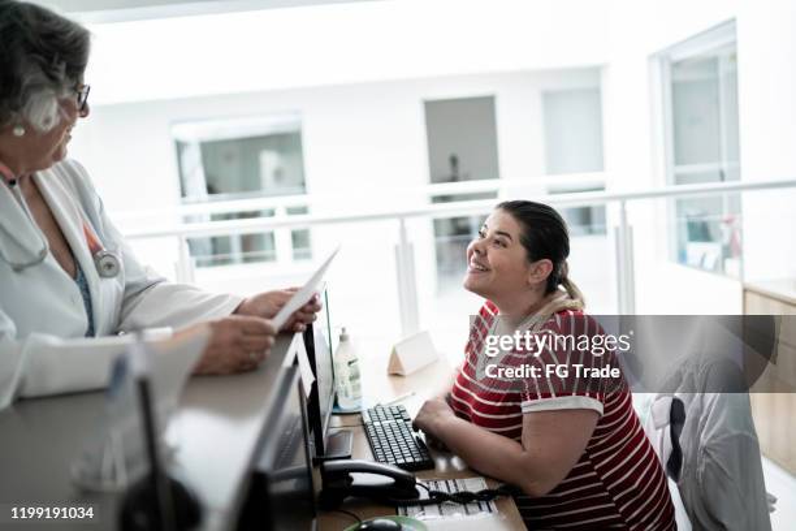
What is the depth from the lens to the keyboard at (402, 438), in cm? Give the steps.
Opposite edges: (383, 405), (411, 472)
Real size parallel to the image plane ≈ 15.9 cm
Size in the image = sqrt((411 - 383)^2 + (472 - 405)^2) = 73 px
Focal length ≈ 720 px
Depth = focal length * real size / size in the image = 720 * 15.9 / 73 = 156.8 cm
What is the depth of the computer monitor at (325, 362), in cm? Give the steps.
Opposite edges: (323, 288), (348, 457)
Real size parallel to the image plane ≈ 35.1 cm
Size in the image = sqrt((348 - 323)^2 + (457 - 288)^2) = 171 px
Depth = focal length * real size / size in the image = 720 * 35.1 / 171 = 147.8 cm
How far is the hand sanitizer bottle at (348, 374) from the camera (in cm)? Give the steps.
Opposite edges: (343, 327), (350, 412)
Real size parallel to the image plane ≈ 22.0 cm
Size in the image = sqrt((350 - 343)^2 + (412 - 327)^2) = 85 px
Depth = focal length * real size / size in the image = 720 * 22.0 / 85 = 186.4 cm
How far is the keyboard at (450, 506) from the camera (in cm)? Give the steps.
Opposite edges: (397, 509), (494, 501)
Real size parallel to the image plane ≈ 17.3 cm
Size in the image = sqrt((494 - 397)^2 + (509 - 501)^2) = 97 px
Depth = focal length * real size / size in the image = 720 * 17.3 / 97 = 128.4 cm
